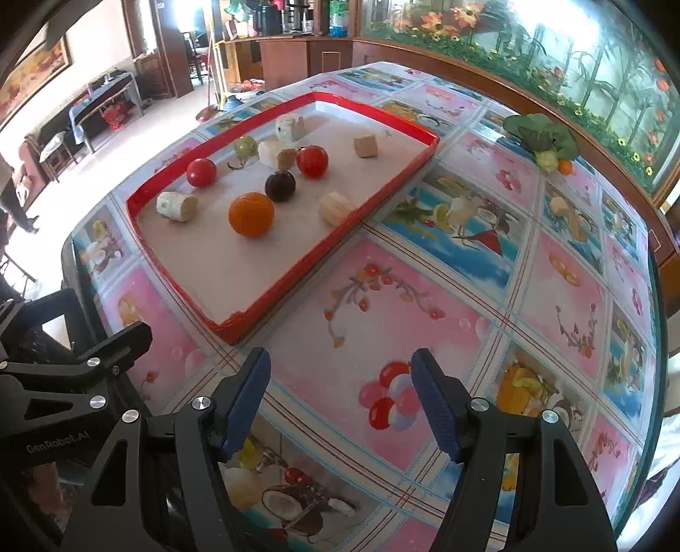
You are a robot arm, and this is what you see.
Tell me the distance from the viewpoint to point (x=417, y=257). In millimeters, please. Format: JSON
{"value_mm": 197}
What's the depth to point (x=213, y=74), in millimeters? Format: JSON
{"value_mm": 1390}
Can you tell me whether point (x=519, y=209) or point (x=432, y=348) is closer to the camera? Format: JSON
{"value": "point (x=432, y=348)"}
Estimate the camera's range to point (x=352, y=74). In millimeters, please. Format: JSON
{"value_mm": 406}
